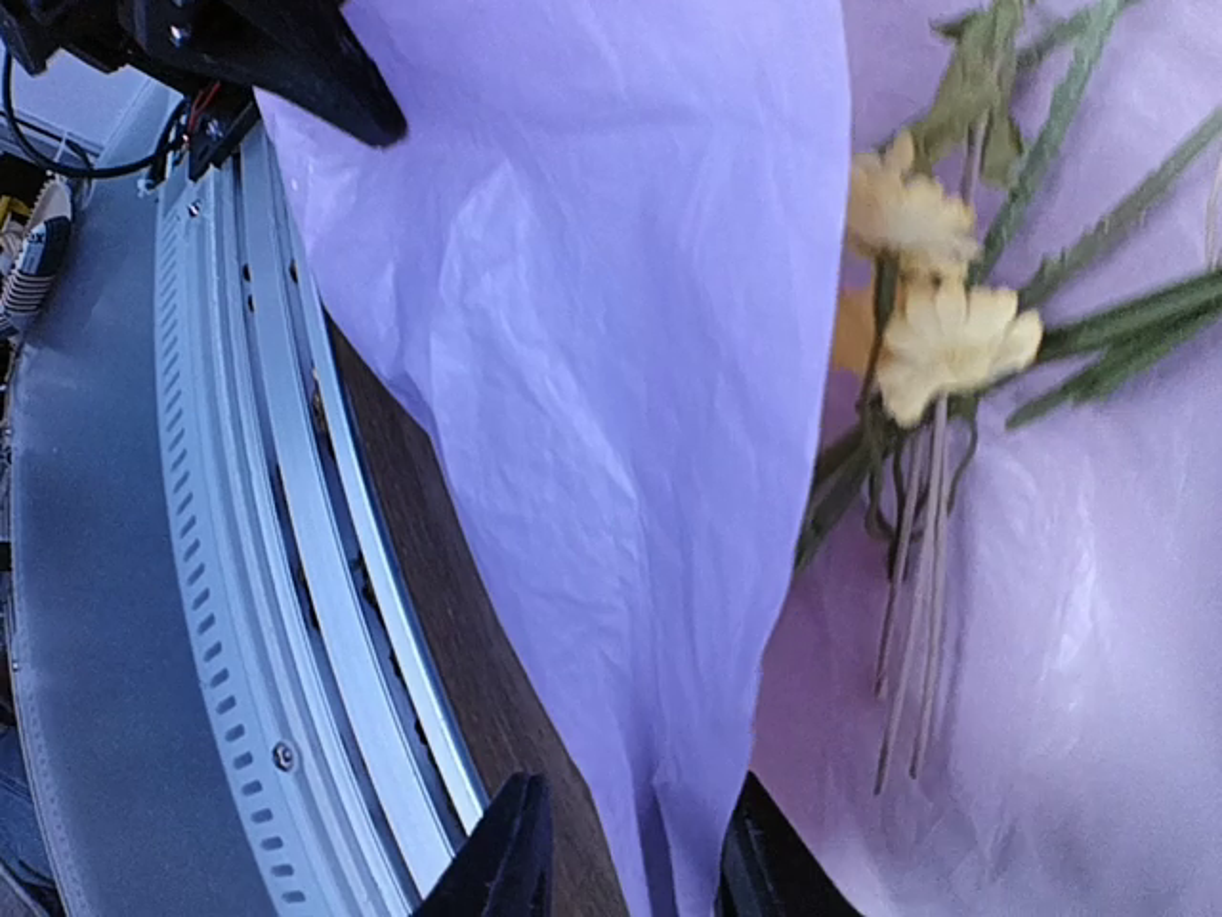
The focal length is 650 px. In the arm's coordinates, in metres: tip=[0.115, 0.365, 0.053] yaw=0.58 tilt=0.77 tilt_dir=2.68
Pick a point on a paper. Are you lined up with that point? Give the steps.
Paper: at (611, 383)
Where the gripper would land if lowered straight down: (652, 788)
Gap right in the picture ≈ 0.001 m
Gap up in the picture ≈ 0.066 m
Picture right, in the arm's axes = (cos(yaw), sin(yaw)) = (cos(0.58), sin(0.58)) = (0.836, 0.548)
Picture up, in the arm's axes = (-sin(yaw), cos(yaw)) = (-0.548, 0.836)
Move = gap right × picture right + gap up × picture up = 0.001 × (0.836, 0.548) + 0.066 × (-0.548, 0.836) = (-0.035, 0.056) m
Target = tip + move = (0.115, 0.365) + (-0.035, 0.056) = (0.080, 0.421) m
Distance to move = √((-0.035)² + 0.056²) = 0.066 m
Lined up (within 0.02 m)? 0.066 ≥ 0.02, so no
